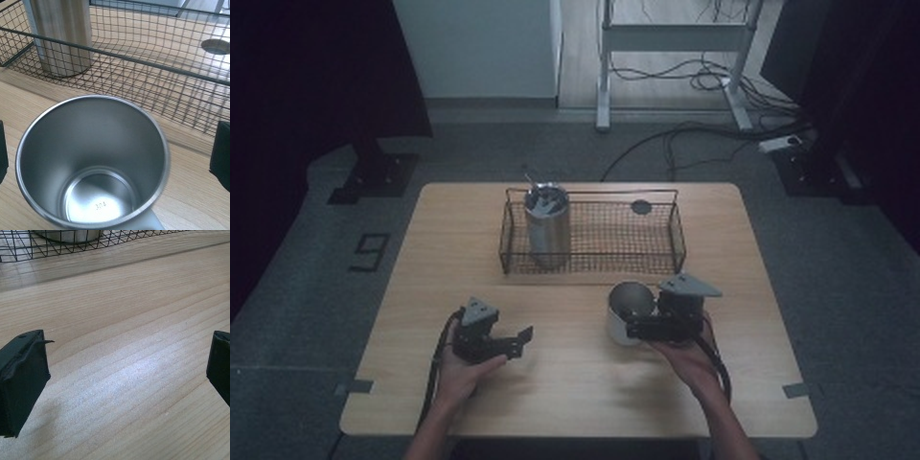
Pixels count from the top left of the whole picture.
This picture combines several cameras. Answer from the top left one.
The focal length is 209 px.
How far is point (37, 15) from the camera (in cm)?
25.8
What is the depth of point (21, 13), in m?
0.52
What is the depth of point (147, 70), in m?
0.32
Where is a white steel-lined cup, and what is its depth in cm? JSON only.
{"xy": [93, 162], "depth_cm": 17.9}
